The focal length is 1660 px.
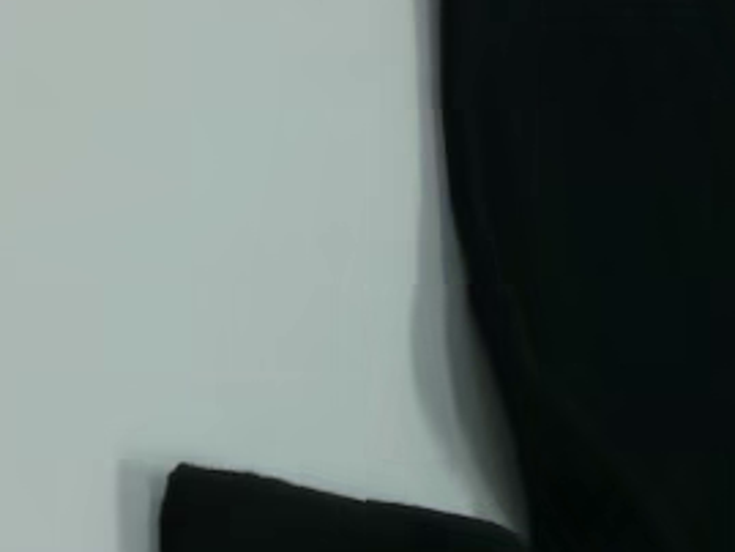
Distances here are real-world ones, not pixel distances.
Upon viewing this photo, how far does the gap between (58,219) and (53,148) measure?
16mm

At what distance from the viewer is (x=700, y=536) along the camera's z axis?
1.058 feet

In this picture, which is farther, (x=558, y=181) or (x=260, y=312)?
(x=558, y=181)

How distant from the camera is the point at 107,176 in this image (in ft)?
0.950

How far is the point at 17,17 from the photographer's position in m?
0.299

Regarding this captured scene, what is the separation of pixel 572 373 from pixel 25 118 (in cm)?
11.7

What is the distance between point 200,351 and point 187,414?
0.014m

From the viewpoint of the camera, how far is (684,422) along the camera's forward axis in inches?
13.41

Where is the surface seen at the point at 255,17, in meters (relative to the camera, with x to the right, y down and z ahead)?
(-0.023, -0.052, 0.341)

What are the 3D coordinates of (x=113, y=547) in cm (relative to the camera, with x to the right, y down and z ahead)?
(-3.8, 4.0, 24.4)

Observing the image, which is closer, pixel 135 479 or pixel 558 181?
pixel 135 479

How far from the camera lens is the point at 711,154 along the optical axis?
0.404m

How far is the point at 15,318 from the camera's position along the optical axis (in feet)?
0.847

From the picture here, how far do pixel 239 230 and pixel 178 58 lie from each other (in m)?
0.040

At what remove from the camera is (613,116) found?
0.391 metres

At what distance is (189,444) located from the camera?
0.265 metres

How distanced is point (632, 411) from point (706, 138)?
0.097 metres

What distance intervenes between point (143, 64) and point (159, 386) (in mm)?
73

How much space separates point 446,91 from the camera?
1.195 feet

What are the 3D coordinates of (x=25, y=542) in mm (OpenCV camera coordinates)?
(-49, 38, 235)
